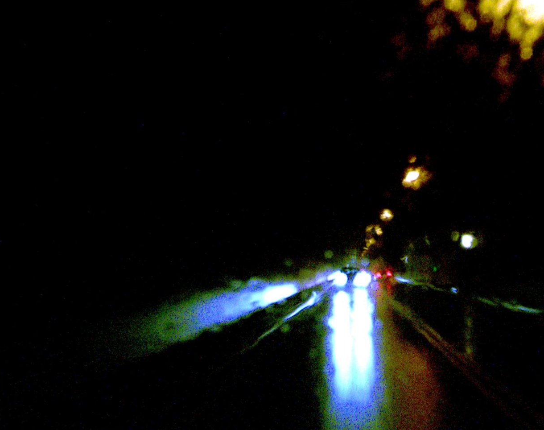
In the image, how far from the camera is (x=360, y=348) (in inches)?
313

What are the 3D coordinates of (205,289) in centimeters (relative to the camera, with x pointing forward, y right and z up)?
(971, -154, -173)

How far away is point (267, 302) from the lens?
15.2 metres

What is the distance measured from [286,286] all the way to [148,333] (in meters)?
13.6

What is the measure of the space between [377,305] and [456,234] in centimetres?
1227

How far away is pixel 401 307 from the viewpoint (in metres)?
15.3

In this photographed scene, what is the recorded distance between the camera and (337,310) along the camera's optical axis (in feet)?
49.8

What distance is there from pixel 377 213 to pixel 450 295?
7524 mm

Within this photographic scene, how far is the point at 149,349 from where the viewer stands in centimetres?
683

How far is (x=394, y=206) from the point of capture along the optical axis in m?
22.3

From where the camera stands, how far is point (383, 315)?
43.4 feet

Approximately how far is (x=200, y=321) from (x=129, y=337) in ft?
8.59

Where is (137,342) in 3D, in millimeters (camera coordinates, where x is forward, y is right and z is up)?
(6607, -2069, -1987)

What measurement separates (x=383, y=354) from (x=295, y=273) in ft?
54.7

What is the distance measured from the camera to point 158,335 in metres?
7.23

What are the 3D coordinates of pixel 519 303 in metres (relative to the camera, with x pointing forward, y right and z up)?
(13.46, 9.09, -3.15)

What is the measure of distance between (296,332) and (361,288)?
706 inches

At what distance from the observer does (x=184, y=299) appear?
8.52 metres
